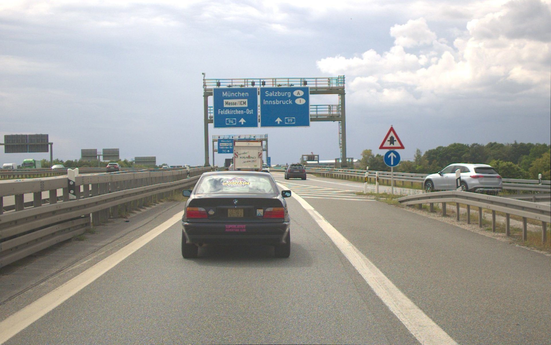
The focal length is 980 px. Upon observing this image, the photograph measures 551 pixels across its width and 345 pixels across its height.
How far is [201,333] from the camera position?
875 centimetres

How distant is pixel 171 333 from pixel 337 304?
2.44 meters

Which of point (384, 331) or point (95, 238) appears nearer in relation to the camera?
point (384, 331)

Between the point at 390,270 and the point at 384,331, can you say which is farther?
the point at 390,270

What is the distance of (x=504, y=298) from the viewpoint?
10949 millimetres

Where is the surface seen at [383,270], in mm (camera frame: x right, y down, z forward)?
(1525, 1388, 13626)

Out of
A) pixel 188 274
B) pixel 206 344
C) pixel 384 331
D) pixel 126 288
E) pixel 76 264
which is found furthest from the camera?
pixel 76 264

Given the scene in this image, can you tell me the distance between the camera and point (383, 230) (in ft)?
70.4

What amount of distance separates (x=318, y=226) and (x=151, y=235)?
15.3 ft

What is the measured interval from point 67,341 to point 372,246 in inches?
387

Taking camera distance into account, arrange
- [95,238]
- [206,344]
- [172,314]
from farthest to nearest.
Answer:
[95,238] → [172,314] → [206,344]

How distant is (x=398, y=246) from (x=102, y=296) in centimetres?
749

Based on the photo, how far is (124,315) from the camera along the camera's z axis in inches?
383

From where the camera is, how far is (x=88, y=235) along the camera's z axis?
18.5 meters

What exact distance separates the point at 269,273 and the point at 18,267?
3466 millimetres

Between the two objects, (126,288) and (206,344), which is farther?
(126,288)

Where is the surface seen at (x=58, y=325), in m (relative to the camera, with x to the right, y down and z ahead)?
(-1.99, 1.43, 9.09)

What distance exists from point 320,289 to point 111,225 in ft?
38.2

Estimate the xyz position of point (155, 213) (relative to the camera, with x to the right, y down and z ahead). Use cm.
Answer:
(-337, 124, 2797)

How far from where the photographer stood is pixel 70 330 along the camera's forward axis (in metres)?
8.79

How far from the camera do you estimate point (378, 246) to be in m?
17.5

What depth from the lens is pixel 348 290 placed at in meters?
11.6

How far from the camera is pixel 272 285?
38.9 ft
